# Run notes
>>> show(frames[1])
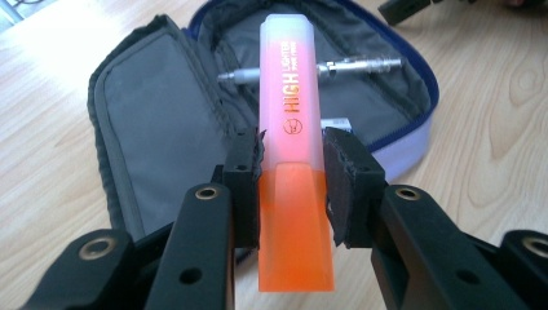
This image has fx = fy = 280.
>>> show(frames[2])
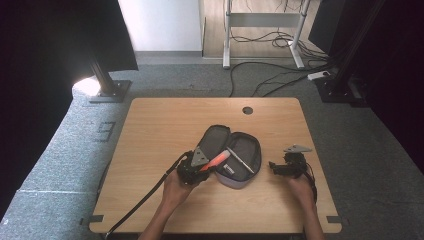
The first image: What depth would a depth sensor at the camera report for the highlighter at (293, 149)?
97 millimetres
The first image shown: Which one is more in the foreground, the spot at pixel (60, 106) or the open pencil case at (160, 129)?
the open pencil case at (160, 129)
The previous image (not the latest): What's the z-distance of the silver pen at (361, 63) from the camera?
222 millimetres
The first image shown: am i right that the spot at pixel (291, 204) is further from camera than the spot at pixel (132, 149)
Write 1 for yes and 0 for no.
0
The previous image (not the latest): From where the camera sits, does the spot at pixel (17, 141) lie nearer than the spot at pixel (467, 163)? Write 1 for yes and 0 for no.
0
